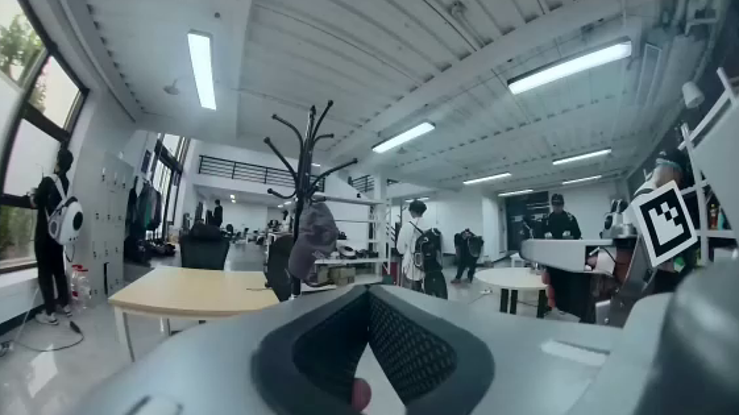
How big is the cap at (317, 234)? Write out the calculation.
Physical span ≈ 26.4 cm
Edge pixels: (305, 278), (325, 206)
Apparent span = √((325 - 305)² + (278 - 206)²) = 75 px
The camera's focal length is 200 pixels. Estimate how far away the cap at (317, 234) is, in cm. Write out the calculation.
Distance from the camera = focal length · physical span / apparent span = 200 · 26.4 / 75 = 70.4 cm
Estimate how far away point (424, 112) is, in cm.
261.7
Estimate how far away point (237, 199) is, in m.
5.75
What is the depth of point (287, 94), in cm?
227.6
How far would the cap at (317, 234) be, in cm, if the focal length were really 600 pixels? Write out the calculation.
Distance from the camera = focal length · physical span / apparent span = 600 · 26.4 / 75 = 211.2 cm
